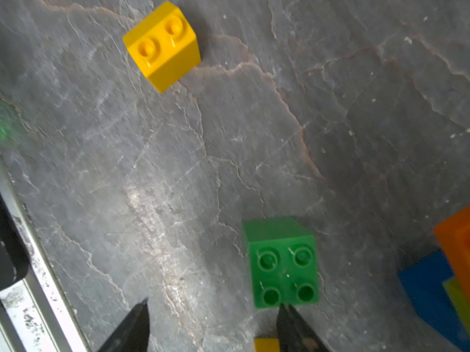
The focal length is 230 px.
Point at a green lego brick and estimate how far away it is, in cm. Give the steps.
Position in the image: (278, 240)
Opposite edges: (250, 265), (316, 258)
Span in pixels = sqrt((316 - 250)**2 + (265 - 258)**2) = 66 px
True span ~ 3.0 cm
Depth = focal length * true span / span in pixels = 230 * 3.0 / 66 = 10.5 cm
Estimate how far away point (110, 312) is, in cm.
15.6
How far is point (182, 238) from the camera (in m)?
0.150
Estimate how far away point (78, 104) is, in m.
0.144
